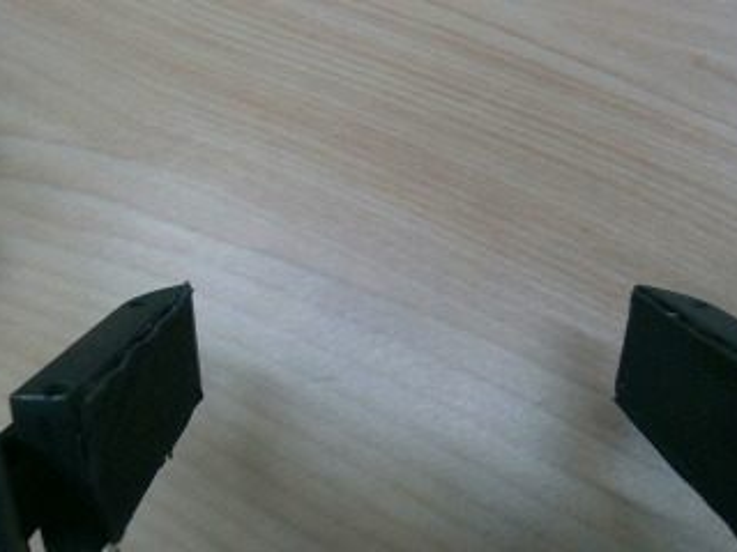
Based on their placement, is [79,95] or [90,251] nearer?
[90,251]

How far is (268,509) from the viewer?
10.6 centimetres

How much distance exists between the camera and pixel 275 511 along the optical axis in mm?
106

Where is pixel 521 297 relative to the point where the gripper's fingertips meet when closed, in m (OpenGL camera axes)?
(0.028, 0.001, -0.007)

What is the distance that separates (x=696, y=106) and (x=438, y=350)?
0.320 feet

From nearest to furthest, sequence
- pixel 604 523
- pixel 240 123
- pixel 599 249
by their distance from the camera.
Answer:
pixel 604 523 → pixel 599 249 → pixel 240 123

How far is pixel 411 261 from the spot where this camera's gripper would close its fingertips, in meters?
0.016

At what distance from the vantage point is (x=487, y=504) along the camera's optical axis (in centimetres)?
10.4

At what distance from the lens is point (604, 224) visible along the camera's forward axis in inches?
4.90

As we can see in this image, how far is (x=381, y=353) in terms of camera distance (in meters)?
0.117

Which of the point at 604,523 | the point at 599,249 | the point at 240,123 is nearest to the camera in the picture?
the point at 604,523

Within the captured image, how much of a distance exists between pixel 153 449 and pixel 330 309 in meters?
0.056

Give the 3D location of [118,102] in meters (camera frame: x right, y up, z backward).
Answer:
(-0.076, 0.053, -0.150)

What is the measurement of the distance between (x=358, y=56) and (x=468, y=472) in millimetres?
118

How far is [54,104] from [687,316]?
174 mm

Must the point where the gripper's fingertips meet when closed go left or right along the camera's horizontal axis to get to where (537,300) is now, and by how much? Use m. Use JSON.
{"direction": "right", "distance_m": 0.032}

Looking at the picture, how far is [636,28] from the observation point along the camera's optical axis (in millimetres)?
145

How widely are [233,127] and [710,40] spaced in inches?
5.44

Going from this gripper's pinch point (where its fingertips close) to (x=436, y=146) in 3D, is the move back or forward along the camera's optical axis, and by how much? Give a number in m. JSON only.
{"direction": "forward", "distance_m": 0.023}

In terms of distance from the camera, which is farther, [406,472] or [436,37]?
[436,37]

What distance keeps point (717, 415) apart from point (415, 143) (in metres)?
0.094

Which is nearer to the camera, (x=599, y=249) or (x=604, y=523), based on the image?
(x=604, y=523)

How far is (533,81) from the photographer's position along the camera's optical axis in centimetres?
14.1

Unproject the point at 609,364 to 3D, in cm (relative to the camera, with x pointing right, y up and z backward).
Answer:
(5.4, -2.0, -11.2)

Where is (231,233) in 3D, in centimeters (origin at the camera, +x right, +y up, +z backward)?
(-3.6, 1.1, -13.1)

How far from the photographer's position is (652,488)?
0.103 metres

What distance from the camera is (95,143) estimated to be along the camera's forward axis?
0.145m
